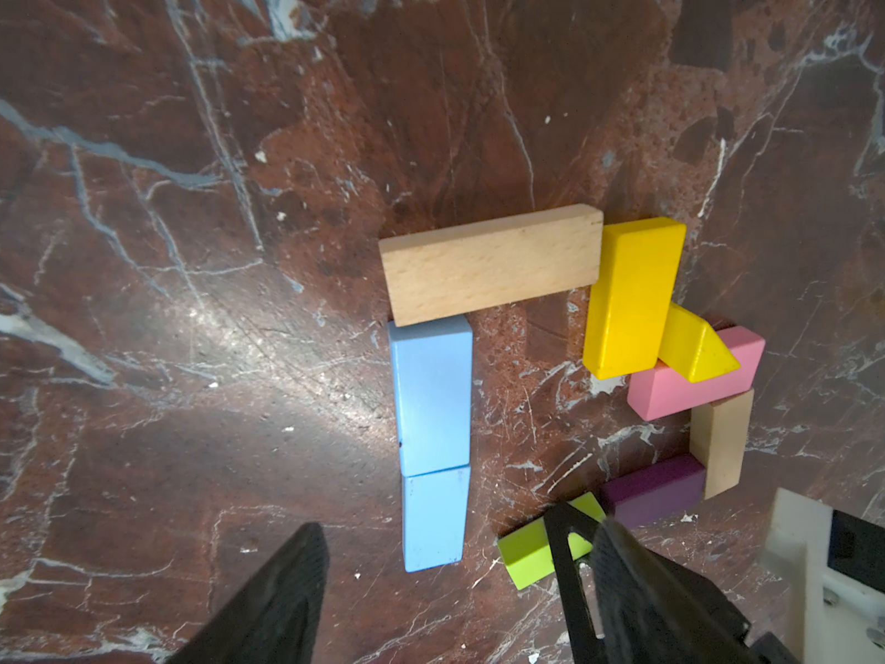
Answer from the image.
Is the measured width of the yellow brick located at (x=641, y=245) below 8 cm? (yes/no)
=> yes
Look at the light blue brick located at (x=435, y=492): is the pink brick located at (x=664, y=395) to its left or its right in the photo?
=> right
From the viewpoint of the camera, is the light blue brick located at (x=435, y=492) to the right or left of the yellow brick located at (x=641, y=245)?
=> left
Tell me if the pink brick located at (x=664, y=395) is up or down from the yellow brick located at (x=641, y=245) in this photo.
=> down
